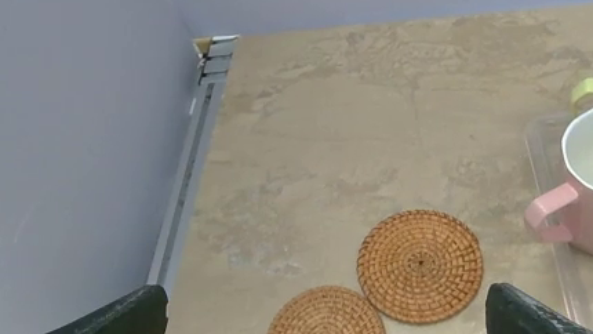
Operator: Which way should the woven coaster seen at (419, 264) slide to get closer to the centre of the photo, left or right?
Robot: left
Operator: Would a small pan to the right move the woven coaster seen at (419, 264) closer to the edge of the picture?
Robot: no
